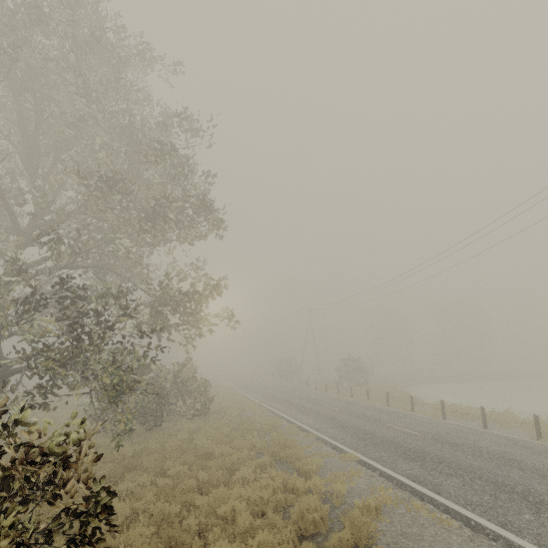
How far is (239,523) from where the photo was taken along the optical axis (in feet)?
20.7

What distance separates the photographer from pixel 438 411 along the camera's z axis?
19.4 metres

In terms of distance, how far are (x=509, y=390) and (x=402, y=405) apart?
19624 millimetres

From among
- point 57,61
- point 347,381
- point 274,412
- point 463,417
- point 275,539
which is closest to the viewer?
point 275,539

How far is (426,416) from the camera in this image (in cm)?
1747

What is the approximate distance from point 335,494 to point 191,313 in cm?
878

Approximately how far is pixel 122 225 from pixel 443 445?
15198mm

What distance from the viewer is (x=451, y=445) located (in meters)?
11.3

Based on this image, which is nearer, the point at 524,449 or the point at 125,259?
the point at 524,449

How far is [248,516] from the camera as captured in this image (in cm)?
669

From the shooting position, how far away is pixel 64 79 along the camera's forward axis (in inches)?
483

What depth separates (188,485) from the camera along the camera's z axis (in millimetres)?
8206

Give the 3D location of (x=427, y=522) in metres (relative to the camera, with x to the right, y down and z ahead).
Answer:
(3.36, 5.44, 6.69)

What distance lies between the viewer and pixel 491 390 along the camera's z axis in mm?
33540

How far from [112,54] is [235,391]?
1215 inches

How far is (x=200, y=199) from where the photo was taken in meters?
13.3

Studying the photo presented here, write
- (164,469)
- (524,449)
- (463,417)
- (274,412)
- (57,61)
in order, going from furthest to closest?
1. (274,412)
2. (463,417)
3. (57,61)
4. (524,449)
5. (164,469)

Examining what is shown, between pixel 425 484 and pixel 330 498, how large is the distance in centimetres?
274

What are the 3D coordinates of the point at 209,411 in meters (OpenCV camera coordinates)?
(-4.14, 8.85, 20.09)

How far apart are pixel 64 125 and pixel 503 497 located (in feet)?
61.7

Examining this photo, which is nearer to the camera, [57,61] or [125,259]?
[57,61]

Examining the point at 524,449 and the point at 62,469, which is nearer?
the point at 62,469
